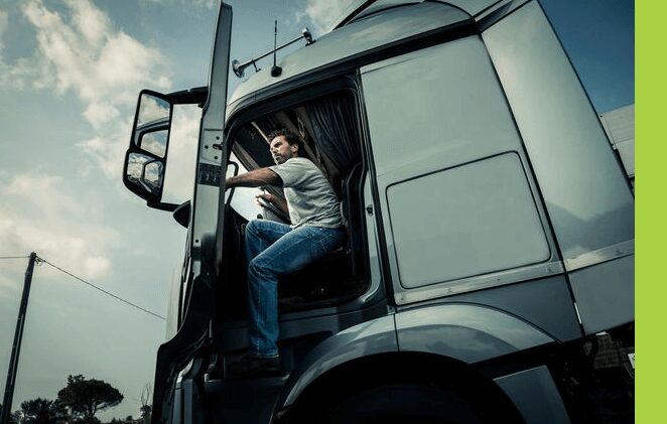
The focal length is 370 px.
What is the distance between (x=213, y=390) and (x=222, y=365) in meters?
0.12

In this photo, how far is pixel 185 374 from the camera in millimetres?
1563

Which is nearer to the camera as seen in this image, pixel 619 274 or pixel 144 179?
pixel 619 274

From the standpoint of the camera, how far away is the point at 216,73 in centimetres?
191

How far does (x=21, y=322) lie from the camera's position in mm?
11422

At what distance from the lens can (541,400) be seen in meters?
1.22

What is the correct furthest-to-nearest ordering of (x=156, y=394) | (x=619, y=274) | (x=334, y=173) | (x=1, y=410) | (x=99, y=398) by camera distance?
(x=99, y=398) → (x=1, y=410) → (x=334, y=173) → (x=156, y=394) → (x=619, y=274)

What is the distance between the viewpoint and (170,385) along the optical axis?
1.48 meters

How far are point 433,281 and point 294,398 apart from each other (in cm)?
70

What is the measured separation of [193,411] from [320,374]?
0.58 m

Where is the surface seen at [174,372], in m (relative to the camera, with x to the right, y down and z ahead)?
(-0.64, 0.65, 1.50)

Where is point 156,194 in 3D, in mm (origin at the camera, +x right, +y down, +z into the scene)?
(-968, -94, 2035)

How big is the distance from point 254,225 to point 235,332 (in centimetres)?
68

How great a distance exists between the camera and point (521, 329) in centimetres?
130

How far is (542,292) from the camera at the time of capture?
1326 mm

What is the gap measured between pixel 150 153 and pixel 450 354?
1792mm

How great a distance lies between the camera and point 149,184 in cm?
202

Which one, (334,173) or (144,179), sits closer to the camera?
(144,179)

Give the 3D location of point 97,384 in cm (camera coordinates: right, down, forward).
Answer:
(-2381, 1736, 3747)

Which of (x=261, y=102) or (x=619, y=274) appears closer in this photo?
(x=619, y=274)

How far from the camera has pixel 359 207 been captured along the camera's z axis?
6.90ft

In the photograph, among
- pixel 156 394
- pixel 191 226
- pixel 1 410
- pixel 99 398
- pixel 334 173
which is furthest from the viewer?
pixel 99 398

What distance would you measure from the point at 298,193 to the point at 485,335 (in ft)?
4.37
